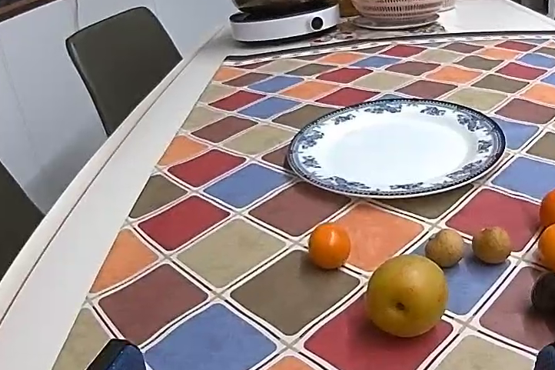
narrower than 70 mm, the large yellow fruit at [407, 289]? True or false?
True.
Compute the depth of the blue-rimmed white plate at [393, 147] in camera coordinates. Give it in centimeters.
48.5 cm.
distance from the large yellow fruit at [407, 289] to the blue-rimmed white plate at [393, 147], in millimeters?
254 mm.
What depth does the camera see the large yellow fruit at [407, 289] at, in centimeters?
25.5 cm.
